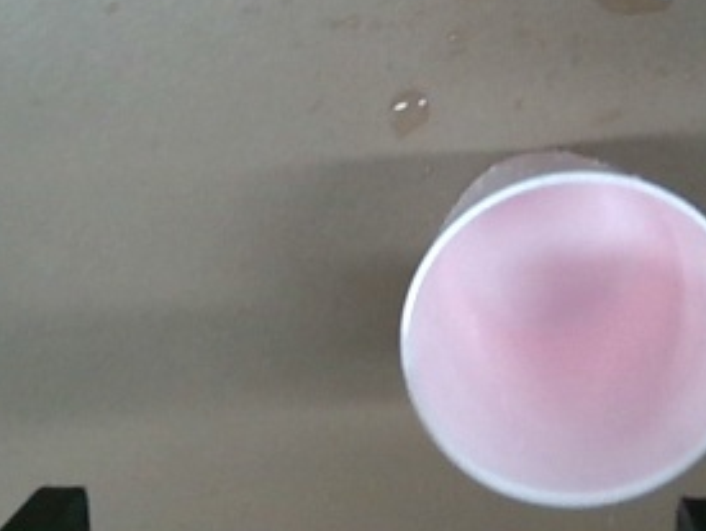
Depth-wise, of the spot at pixel (173, 468) and the spot at pixel (247, 16), the nearer is the spot at pixel (247, 16).
From the lens, the spot at pixel (566, 214) is about 287 millimeters away.
The estimated depth of the pink cup at (578, 334) from the camera is 290 millimeters.
The estimated depth of the spot at pixel (52, 362) from the camera is 320 millimeters.
From the lens, the spot at pixel (14, 178) is about 304 millimeters away.
The depth of the spot at pixel (111, 193) is 302 millimeters.
The range from the camera to the spot at pixel (504, 57) is 279 millimeters.
